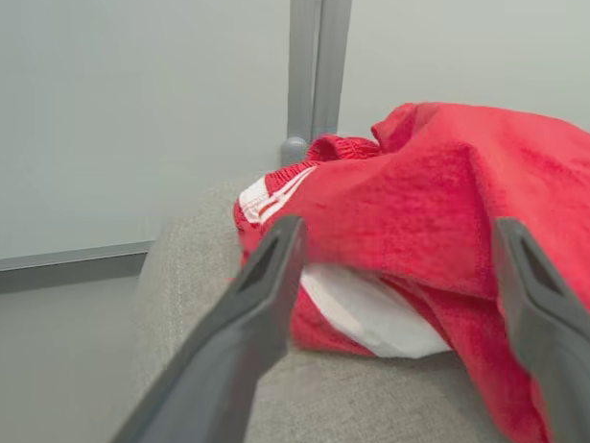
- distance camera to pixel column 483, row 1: 61.0 cm
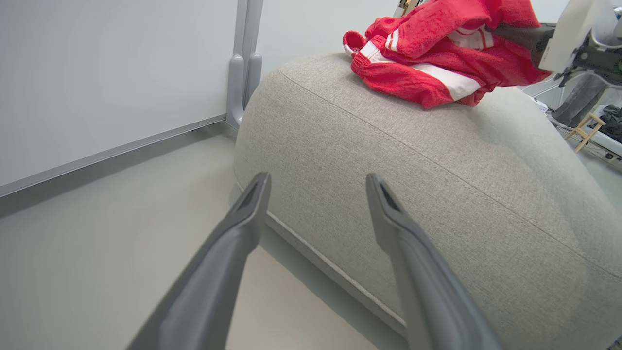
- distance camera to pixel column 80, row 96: 35.6 cm
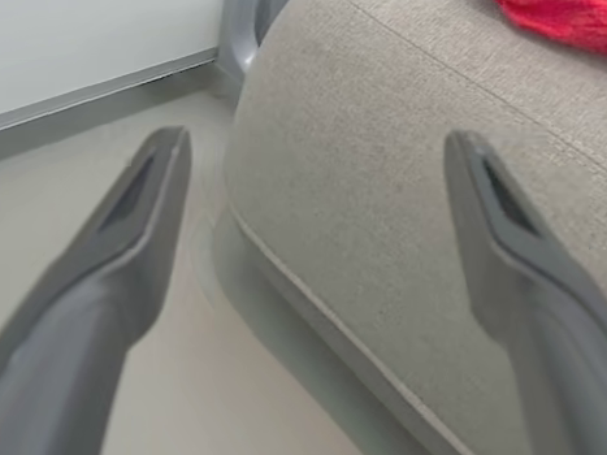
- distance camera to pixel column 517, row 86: 35.6 cm
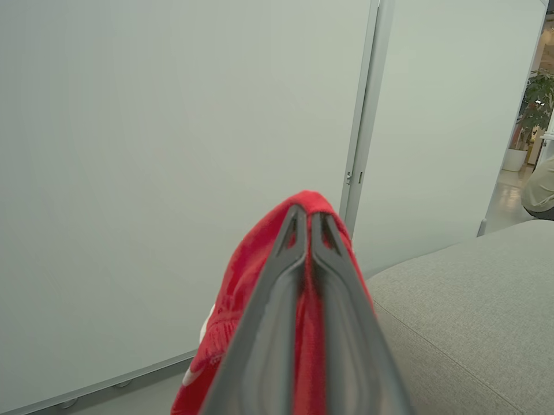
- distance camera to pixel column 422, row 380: 40.2 cm
